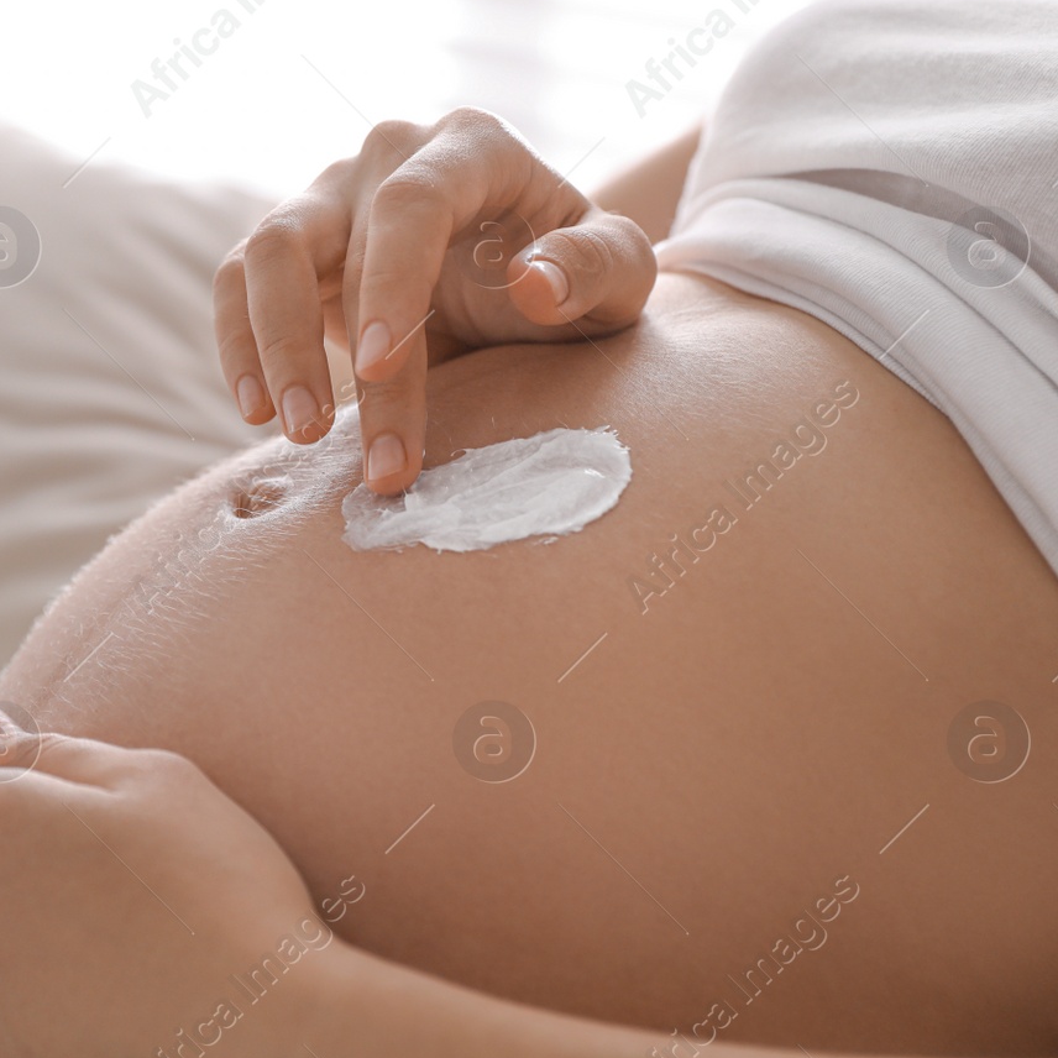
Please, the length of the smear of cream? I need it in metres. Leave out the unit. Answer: 0.082
